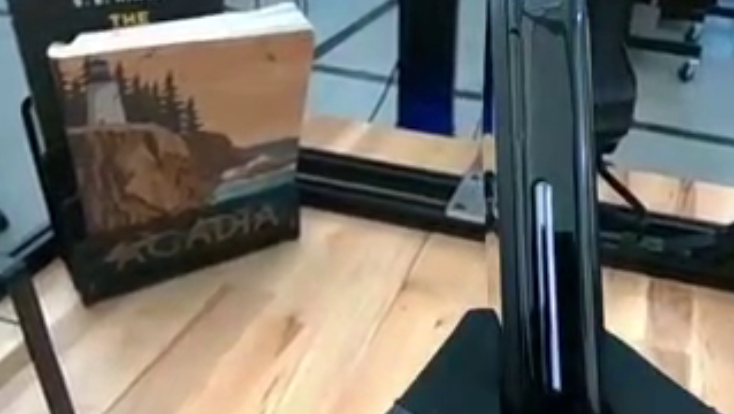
[request] distance from camera to point x=159, y=235, in mm?
[reply] 597
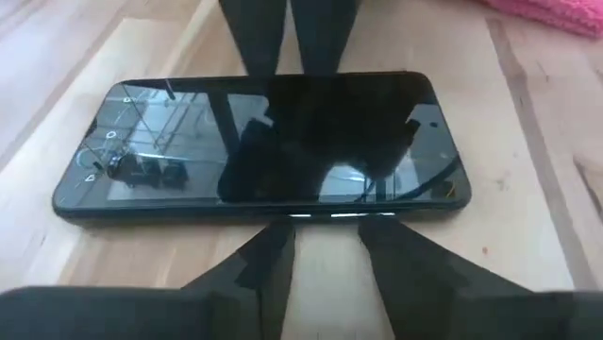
[request] distance from camera to point x=66, y=53, in mm?
[reply] 172
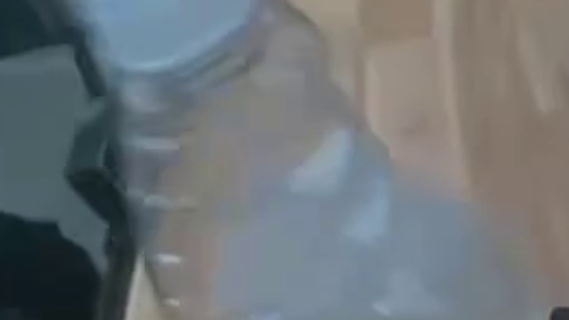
[request] distance from camera to point x=121, y=82, in mm?
[reply] 149
